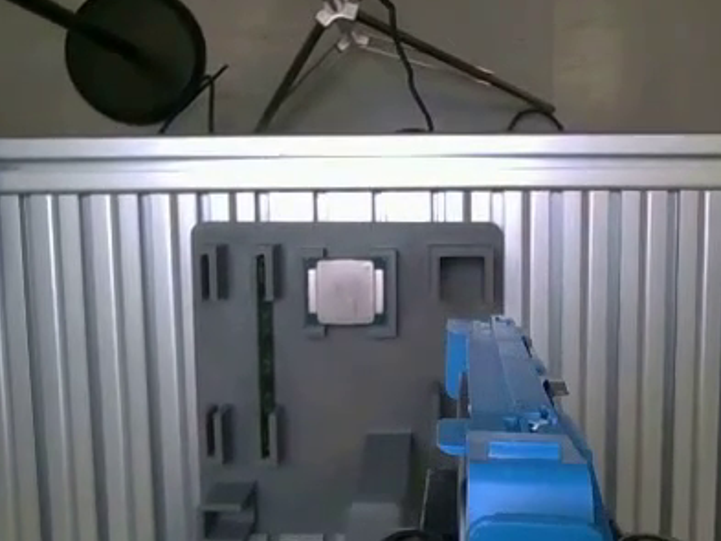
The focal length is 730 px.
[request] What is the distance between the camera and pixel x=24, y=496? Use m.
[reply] 0.519 m
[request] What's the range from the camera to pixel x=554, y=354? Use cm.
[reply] 48.5 cm
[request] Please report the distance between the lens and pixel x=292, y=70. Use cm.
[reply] 102.2 cm
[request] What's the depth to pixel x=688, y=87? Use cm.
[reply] 122.8 cm
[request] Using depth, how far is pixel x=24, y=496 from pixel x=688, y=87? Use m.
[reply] 1.177 m
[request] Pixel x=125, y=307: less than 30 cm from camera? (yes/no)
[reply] no
